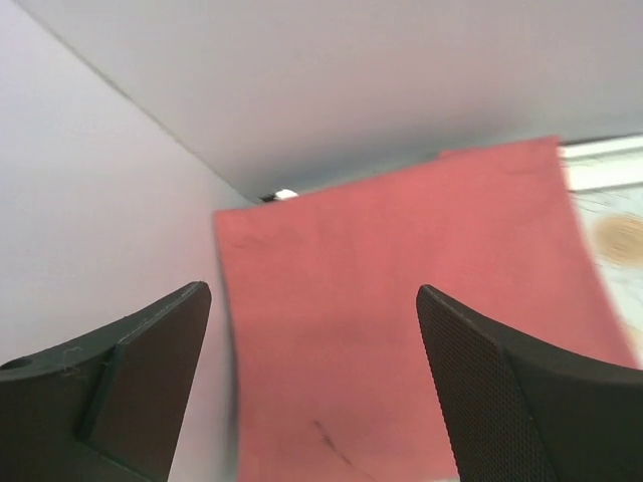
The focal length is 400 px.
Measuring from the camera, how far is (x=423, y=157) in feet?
1.03

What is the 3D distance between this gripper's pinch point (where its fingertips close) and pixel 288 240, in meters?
0.17

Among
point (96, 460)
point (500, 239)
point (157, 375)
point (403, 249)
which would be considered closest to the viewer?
point (96, 460)

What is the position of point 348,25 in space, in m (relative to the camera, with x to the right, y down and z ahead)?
(0.017, -0.107, 0.191)

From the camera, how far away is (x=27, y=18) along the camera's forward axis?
0.17m

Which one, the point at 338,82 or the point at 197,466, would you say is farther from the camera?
the point at 197,466

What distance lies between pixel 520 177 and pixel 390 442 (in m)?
0.20

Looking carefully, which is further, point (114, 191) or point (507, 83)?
point (507, 83)

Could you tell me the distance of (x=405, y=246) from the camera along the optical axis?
0.964ft

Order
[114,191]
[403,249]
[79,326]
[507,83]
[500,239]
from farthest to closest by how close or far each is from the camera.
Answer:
[403,249]
[500,239]
[507,83]
[114,191]
[79,326]

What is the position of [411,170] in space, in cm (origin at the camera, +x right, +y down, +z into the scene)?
(7.6, -5.8, 30.6)

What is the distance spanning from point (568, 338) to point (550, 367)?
210 mm

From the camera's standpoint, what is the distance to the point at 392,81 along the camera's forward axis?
0.752 feet

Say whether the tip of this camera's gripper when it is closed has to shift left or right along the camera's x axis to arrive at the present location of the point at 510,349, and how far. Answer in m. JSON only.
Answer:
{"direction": "right", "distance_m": 0.044}

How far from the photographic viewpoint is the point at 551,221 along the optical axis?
0.866ft

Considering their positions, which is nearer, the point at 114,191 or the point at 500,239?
the point at 114,191

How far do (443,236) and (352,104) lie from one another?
0.11 meters

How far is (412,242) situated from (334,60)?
0.14 meters

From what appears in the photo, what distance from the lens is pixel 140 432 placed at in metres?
0.09

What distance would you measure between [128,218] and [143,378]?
0.480ft

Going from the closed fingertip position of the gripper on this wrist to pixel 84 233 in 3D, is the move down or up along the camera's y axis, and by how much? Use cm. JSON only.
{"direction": "up", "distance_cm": 2.3}

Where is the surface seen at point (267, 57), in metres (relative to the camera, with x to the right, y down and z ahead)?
(-0.025, -0.100, 0.210)

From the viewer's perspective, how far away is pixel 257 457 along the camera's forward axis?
0.28m

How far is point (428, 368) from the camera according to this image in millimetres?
268

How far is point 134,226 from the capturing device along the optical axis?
8.77 inches

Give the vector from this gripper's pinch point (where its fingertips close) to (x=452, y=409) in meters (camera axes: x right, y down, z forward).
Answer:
(0.041, 0.029, -0.039)

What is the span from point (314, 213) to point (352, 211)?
0.101 feet
